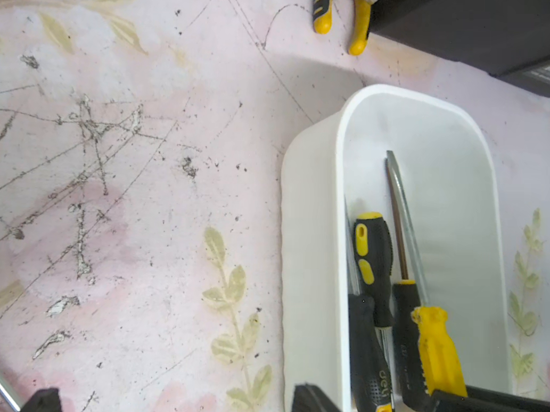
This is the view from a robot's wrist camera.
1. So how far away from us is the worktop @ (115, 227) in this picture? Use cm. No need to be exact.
20 cm
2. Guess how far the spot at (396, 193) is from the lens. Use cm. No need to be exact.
35 cm
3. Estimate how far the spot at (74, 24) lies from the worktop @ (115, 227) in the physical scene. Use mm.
117 mm
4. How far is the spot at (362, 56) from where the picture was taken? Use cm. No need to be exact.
35 cm
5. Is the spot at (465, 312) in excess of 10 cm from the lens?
Yes
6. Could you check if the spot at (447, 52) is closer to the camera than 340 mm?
No
